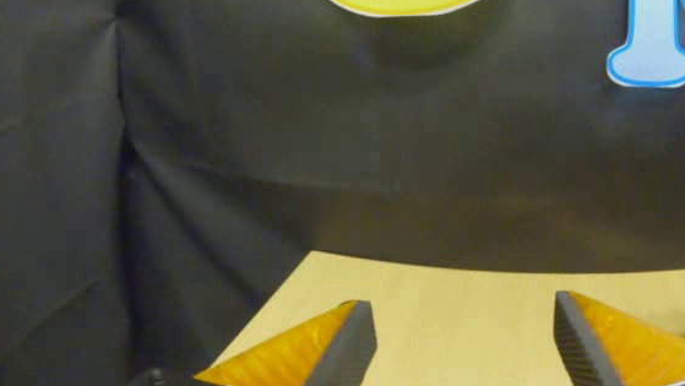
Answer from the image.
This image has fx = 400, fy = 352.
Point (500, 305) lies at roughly 593 mm from the camera.
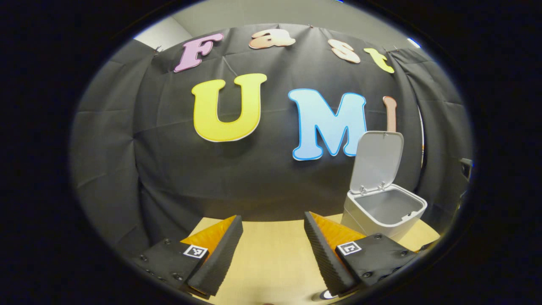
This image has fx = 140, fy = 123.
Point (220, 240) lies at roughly 81 mm from the camera.
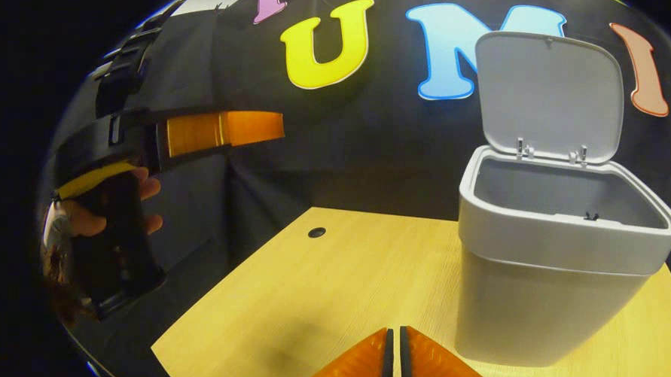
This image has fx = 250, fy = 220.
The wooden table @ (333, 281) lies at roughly 465 mm from the camera.
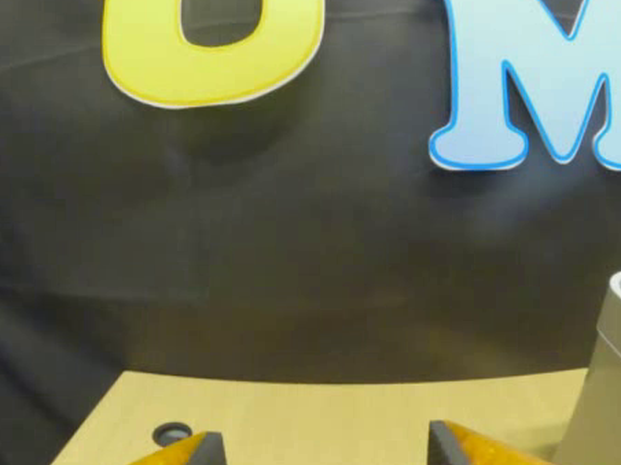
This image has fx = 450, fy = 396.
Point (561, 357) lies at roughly 610 mm from the camera.
